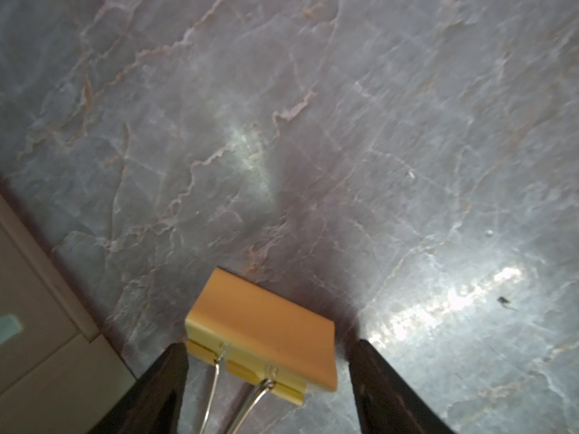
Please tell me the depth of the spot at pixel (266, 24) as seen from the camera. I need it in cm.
8.0 cm
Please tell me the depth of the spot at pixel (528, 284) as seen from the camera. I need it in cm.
9.6 cm
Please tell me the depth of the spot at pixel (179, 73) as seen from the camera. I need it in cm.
8.2 cm
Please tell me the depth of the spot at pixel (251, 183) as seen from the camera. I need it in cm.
8.9 cm
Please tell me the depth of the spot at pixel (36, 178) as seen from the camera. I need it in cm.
8.8 cm
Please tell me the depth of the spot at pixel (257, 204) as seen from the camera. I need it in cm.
9.0 cm
